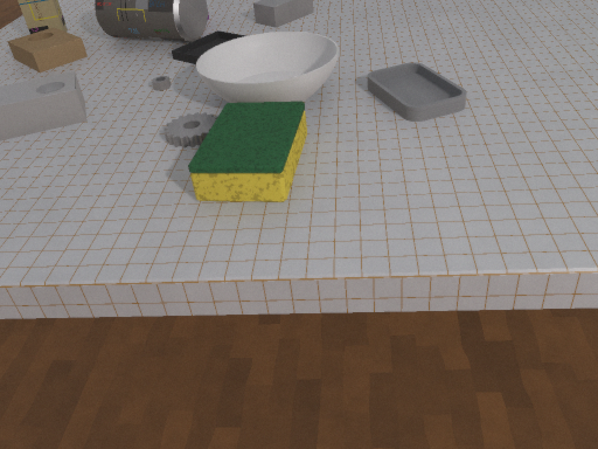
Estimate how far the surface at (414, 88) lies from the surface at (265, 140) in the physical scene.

0.174m

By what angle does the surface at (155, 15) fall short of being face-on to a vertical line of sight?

82°

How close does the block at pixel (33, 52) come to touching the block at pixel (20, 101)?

0.115m

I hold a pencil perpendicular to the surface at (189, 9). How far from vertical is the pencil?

90°

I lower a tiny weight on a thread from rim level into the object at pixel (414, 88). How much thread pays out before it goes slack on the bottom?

0.009m

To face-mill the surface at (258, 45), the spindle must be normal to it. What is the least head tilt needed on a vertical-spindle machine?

66°

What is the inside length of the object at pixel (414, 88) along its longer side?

0.082m

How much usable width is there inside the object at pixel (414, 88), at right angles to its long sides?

0.049m

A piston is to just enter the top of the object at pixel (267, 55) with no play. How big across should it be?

0.122m

